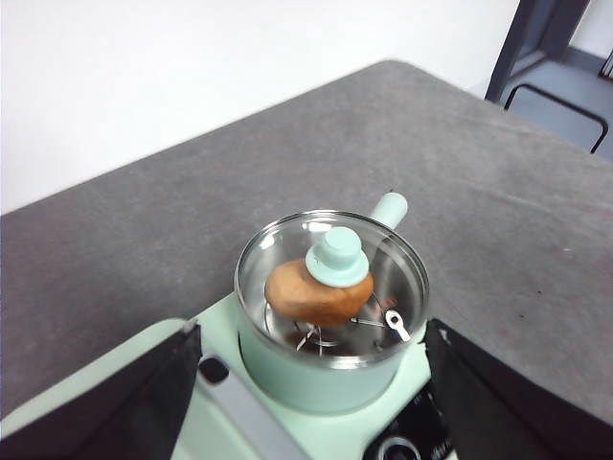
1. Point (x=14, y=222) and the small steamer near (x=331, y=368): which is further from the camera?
Point (x=14, y=222).
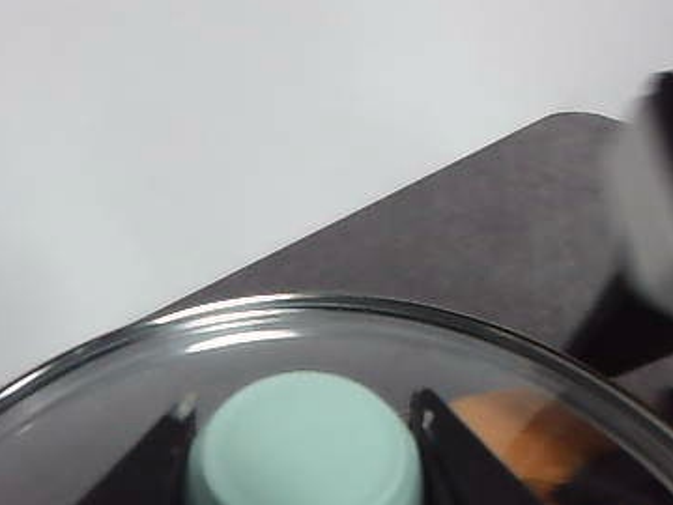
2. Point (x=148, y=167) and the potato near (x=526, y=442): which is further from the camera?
Point (x=148, y=167).
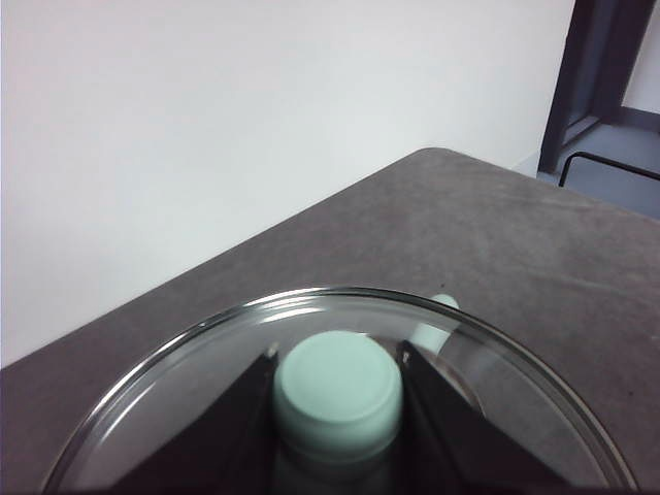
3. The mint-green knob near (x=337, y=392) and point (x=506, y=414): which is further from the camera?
Point (x=506, y=414).
